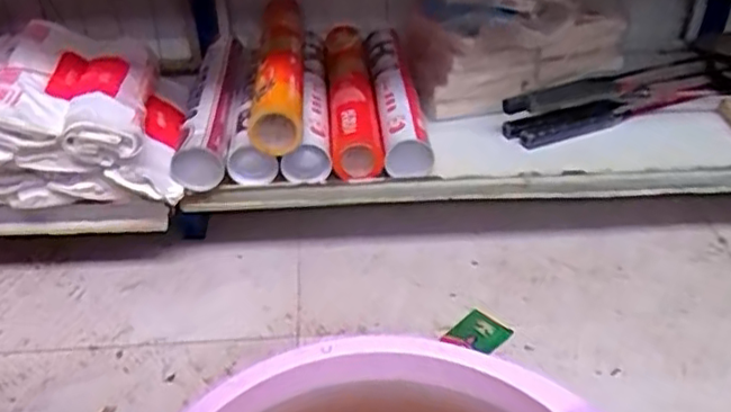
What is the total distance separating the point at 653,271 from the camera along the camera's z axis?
0.949 metres

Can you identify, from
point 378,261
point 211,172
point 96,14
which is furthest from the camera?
point 96,14

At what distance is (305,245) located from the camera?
0.967m

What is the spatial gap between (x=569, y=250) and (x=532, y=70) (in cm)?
25.9

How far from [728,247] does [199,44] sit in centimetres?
85.4

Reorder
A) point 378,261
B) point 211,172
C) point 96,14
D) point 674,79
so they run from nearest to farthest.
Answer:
1. point 211,172
2. point 378,261
3. point 96,14
4. point 674,79

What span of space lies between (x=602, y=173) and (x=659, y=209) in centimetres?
21.7

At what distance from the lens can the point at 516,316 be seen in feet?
2.992

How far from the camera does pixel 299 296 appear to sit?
0.877 metres

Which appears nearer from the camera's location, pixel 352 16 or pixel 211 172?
pixel 211 172

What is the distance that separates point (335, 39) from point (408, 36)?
0.125 meters

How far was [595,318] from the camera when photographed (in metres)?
0.872

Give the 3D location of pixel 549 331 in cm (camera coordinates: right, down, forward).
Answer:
(23.3, 15.9, 88.1)

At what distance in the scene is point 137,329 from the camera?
0.830 m

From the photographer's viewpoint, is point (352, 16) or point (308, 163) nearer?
point (308, 163)

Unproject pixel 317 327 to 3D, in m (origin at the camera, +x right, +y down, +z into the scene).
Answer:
(-0.058, 0.146, 0.839)

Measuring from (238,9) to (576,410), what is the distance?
788 millimetres

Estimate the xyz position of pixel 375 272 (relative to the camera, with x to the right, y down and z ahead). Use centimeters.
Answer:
(1.3, 8.9, 92.8)

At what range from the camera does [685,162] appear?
3.285ft

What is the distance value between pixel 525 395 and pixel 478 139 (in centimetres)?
53.0

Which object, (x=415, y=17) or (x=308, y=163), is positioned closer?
(x=308, y=163)

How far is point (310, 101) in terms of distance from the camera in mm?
922

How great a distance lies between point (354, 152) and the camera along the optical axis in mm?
876
